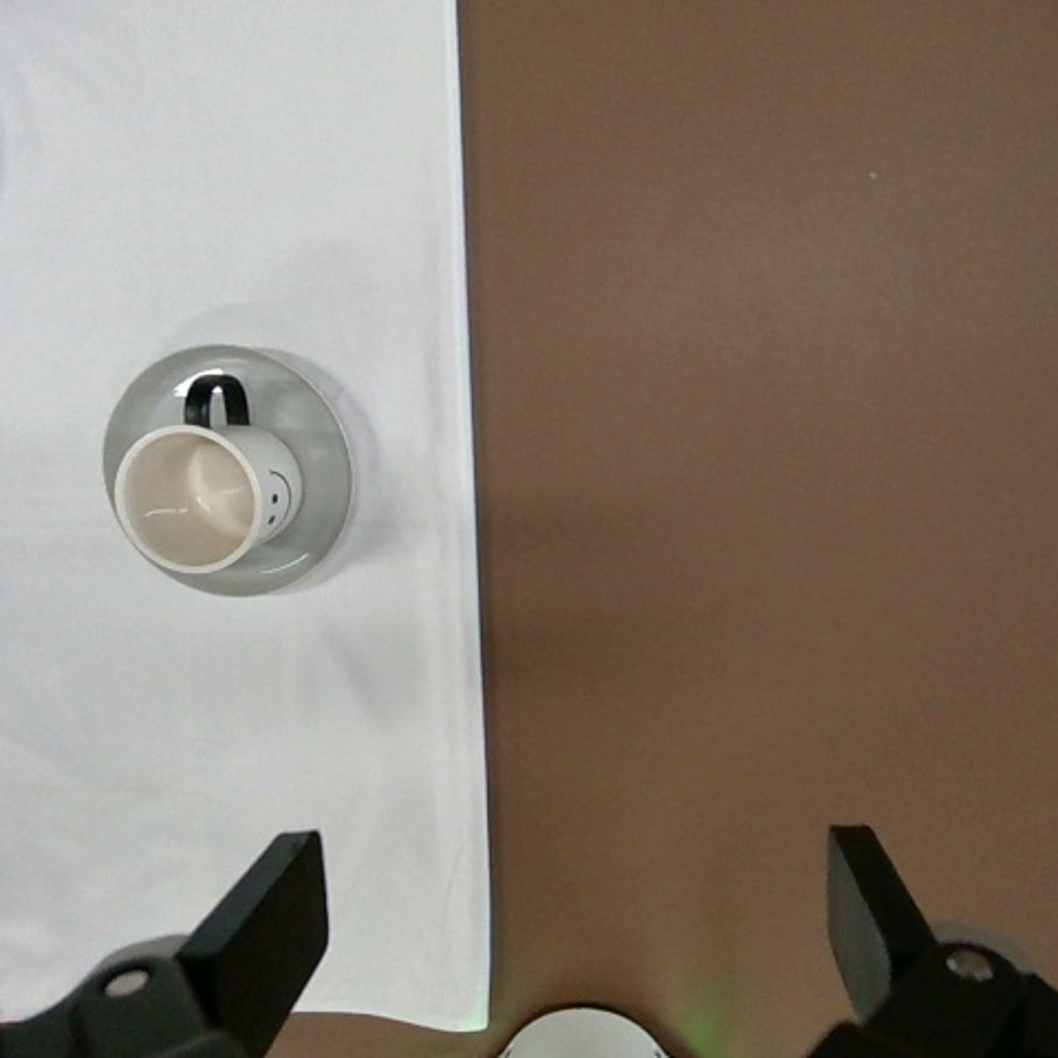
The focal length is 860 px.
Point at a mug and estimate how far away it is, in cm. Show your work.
Pixel: (203, 490)
Edge pixels: (128, 537), (267, 433)
Span in the image = sqrt((267 - 128)^2 + (537 - 433)^2) = 174 px
Actual span: about 11.2 cm
Depth = focal length * actual span / span in the image = 860 * 11.2 / 174 = 55.4 cm
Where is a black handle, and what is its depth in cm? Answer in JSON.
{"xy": [199, 395], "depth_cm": 57.5}
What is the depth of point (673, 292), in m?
0.601
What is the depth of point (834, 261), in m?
0.593
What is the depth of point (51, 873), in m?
0.695
